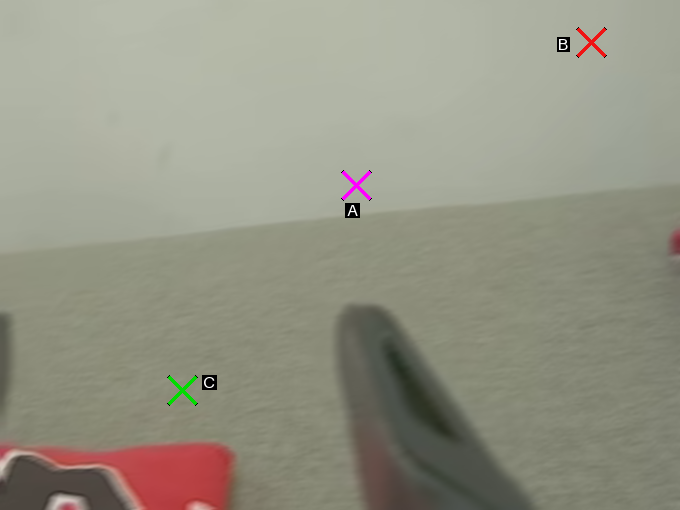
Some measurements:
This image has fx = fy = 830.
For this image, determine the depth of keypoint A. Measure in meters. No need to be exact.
The depth is 0.65 meters.
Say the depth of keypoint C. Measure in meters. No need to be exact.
Maybe 0.32 meters.
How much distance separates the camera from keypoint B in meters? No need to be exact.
About 0.61 meters.
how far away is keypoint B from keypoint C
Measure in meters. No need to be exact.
Approximately 0.42 meters.
